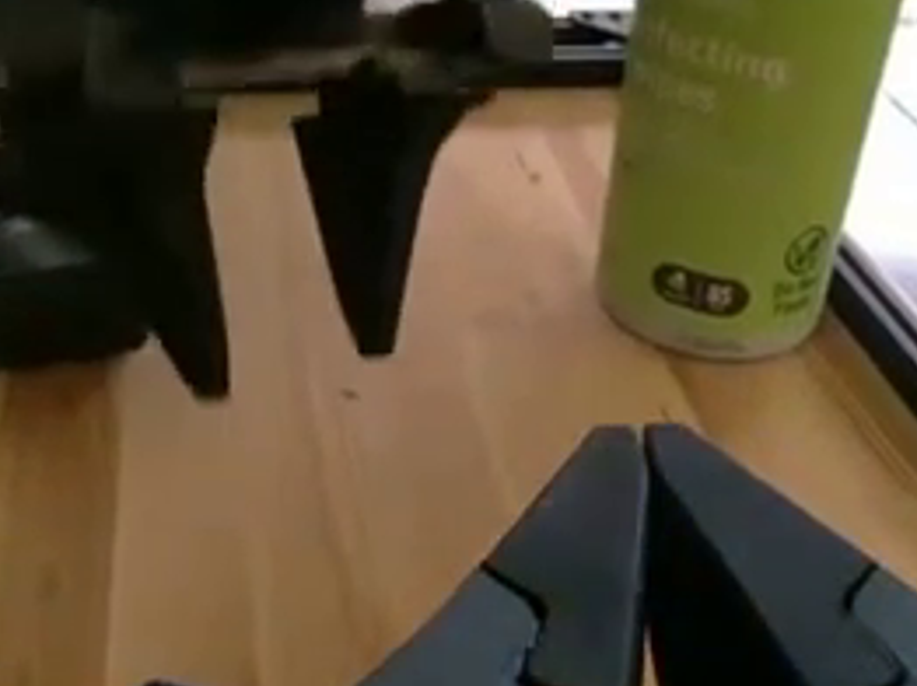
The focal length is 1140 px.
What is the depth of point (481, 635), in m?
0.064
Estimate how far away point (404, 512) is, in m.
0.404
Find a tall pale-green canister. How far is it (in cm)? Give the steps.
Location: (775, 82)
Edges: (627, 54), (873, 107)
Span in the image = sqrt((873 - 627)^2 + (107 - 54)^2) = 252 px
Actual span ≈ 10.0 cm
Depth = focal length * actual span / span in the image = 1140 * 10.0 / 252 = 45.2 cm
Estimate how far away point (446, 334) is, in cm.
49.5
